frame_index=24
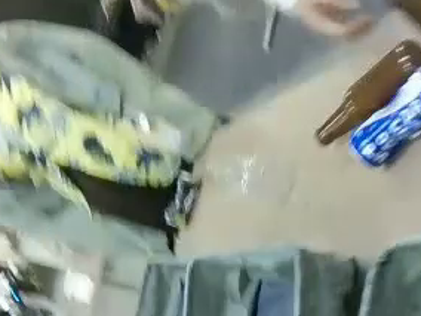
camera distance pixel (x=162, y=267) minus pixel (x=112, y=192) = -0.24 metres
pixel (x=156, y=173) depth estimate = 1.31 metres
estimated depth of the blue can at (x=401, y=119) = 0.56 metres
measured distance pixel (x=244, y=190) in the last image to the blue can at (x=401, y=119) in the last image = 0.44 metres
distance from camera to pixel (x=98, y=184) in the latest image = 1.32 metres
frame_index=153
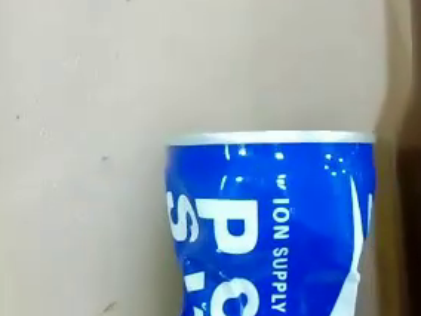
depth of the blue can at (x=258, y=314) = 0.10 metres
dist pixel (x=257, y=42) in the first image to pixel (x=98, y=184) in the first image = 2.44 metres
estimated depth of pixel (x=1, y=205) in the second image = 0.15 metres
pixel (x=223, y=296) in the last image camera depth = 0.10 metres
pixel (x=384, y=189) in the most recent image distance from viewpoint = 0.16 metres
